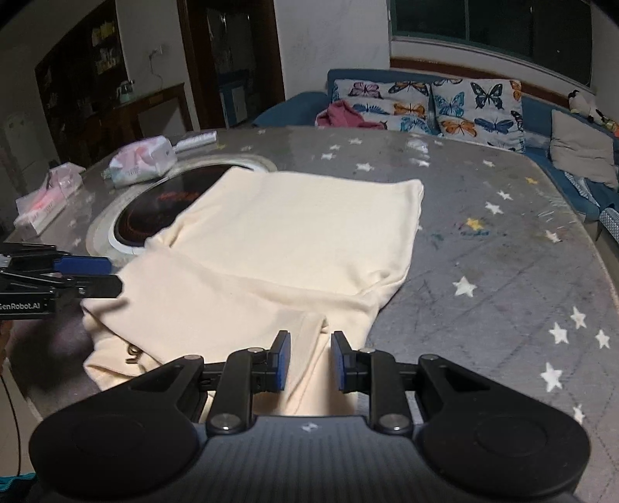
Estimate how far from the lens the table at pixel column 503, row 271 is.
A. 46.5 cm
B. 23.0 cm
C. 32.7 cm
B.
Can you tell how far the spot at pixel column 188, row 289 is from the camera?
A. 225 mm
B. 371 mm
A.
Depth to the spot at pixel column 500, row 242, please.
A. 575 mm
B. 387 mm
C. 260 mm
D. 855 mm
C.
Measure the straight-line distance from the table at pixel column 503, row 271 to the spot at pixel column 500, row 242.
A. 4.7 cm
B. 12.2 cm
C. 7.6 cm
A.
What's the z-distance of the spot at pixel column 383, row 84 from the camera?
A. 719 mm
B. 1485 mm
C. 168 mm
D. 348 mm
B.
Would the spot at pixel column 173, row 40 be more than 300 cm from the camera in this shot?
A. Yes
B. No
B.
